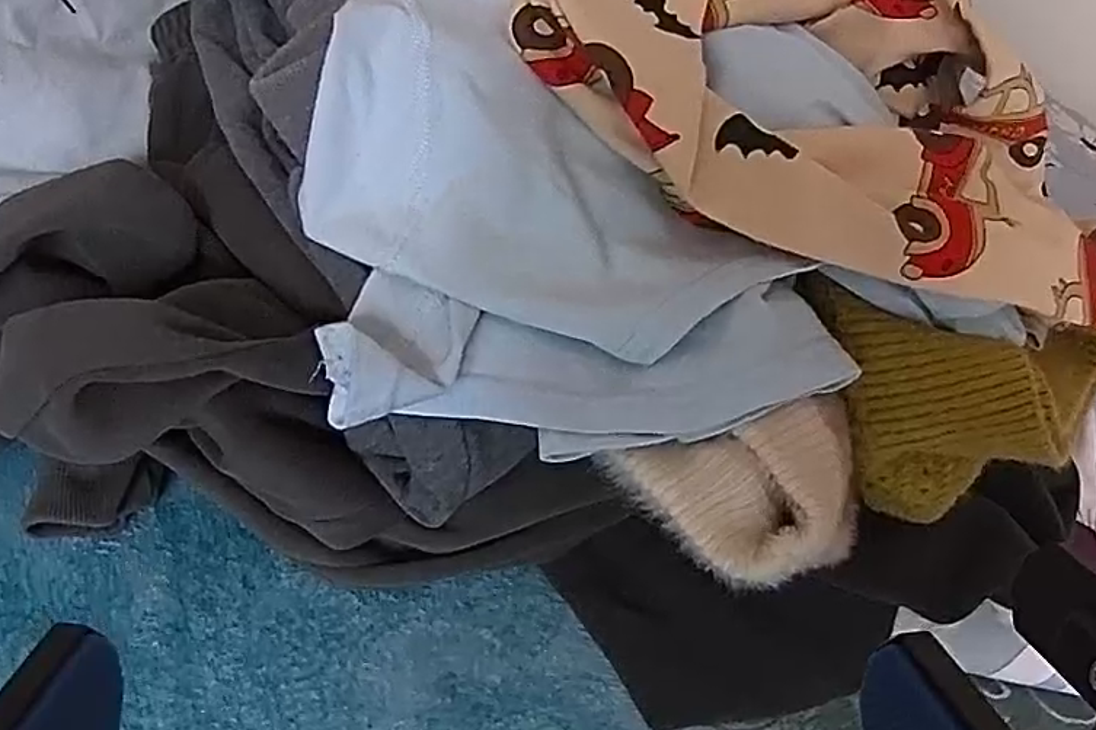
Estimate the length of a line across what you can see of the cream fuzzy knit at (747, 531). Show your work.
Physical span ≈ 5.2 cm
Endpoints: (722, 436), (762, 588)
Apparent span = √((762 - 722)² + (588 - 436)²) = 157 px
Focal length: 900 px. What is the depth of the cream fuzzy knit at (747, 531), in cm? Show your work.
Depth = focal length × physical span / apparent span = 900 × 5.2 / 157 = 29.8 cm
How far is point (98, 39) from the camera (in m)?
0.39
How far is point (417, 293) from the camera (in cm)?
28.5
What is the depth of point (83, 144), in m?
0.38
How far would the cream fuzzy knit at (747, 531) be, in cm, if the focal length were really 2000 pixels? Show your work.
Depth = focal length × physical span / apparent span = 2000 × 5.2 / 157 = 66.2 cm
